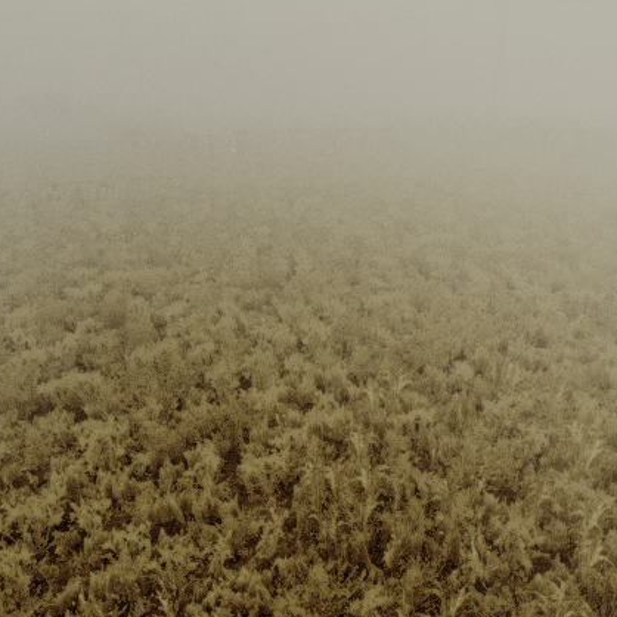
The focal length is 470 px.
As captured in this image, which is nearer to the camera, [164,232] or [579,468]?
[579,468]

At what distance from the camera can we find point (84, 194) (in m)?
19.8

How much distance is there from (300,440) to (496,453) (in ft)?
8.31

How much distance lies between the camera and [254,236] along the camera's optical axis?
587 inches

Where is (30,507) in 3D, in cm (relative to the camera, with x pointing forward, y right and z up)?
(563, -313, -221)

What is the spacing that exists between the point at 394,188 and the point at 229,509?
54.7 ft

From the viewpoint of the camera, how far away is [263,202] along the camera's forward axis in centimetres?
1854

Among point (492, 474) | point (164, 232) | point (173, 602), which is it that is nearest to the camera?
point (173, 602)

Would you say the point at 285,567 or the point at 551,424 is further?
the point at 551,424

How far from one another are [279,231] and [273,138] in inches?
734

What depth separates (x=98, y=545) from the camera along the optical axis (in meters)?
5.45

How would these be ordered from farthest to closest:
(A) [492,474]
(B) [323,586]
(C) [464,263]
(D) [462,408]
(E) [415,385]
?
(C) [464,263] → (E) [415,385] → (D) [462,408] → (A) [492,474] → (B) [323,586]

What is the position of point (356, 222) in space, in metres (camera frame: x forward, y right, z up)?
(14.94, 1.56, 2.81)

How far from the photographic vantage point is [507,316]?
985 cm

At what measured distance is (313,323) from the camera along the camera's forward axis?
8787mm

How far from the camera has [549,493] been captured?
540cm

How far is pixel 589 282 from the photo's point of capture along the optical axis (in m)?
10.3

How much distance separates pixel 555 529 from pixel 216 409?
14.2 feet

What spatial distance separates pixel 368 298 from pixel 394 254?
11.4ft

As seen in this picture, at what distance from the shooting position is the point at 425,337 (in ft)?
28.6

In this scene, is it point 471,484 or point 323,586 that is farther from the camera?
point 471,484

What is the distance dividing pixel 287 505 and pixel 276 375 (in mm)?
2212
